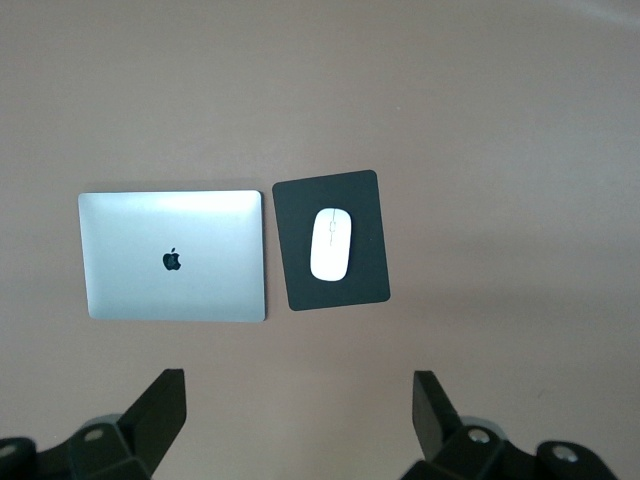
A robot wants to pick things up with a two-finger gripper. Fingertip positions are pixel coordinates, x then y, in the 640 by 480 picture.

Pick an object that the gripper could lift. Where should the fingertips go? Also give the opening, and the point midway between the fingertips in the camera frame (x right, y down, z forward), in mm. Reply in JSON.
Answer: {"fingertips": [[306, 241], [355, 246]], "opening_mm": 77, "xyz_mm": [12, -1, 608]}

